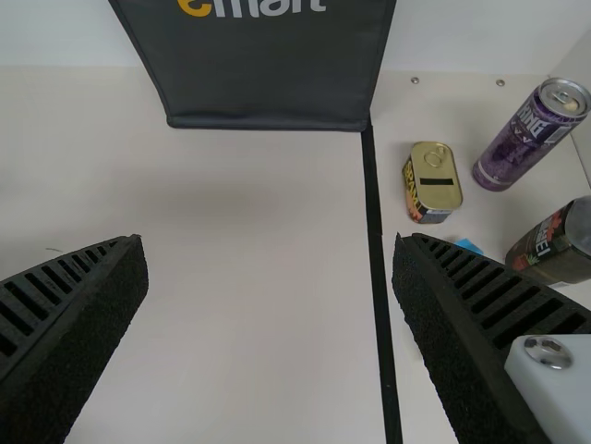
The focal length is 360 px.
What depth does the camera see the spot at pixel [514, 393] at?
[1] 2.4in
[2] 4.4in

1

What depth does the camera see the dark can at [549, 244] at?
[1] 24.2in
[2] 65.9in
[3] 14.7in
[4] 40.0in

3

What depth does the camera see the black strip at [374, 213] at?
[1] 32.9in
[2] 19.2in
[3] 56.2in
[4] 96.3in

2

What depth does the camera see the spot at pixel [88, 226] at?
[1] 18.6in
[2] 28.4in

1

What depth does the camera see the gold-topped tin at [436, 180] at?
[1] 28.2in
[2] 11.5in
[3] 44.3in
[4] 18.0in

4

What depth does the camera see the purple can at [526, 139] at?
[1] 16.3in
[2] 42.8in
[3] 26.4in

1

